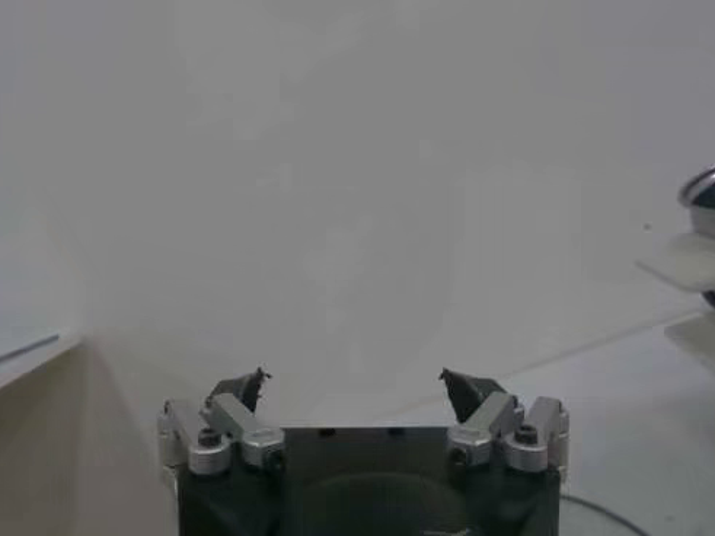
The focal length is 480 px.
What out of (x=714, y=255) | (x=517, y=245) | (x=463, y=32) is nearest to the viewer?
(x=714, y=255)

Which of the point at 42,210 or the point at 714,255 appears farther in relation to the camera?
the point at 42,210

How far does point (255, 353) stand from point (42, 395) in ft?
1.044

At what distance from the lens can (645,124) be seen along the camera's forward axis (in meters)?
0.607

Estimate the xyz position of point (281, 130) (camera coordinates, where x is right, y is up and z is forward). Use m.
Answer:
(-0.095, 0.170, 0.590)

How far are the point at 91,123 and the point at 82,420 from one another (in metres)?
0.419

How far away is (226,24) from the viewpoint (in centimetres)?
56.0

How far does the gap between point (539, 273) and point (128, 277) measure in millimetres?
545

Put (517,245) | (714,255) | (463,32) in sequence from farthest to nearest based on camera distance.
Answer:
(517,245) > (463,32) > (714,255)

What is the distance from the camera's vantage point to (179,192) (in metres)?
0.601

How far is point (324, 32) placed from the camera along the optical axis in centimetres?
56.7

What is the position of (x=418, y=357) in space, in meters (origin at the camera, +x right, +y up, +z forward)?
(0.083, -0.123, 0.664)

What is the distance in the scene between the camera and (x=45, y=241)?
606mm

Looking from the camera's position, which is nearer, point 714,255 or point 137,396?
point 714,255

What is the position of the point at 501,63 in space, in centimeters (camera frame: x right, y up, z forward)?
(17.2, 24.5, 58.4)

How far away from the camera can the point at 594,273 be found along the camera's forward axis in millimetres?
646

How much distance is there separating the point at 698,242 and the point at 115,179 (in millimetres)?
606

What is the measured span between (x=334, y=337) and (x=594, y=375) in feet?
1.074

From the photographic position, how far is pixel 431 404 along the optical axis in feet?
2.175

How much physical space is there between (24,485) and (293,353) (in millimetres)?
474

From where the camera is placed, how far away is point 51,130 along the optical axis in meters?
0.576

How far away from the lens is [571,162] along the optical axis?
61.4cm

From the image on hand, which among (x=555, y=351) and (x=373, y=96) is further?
(x=555, y=351)
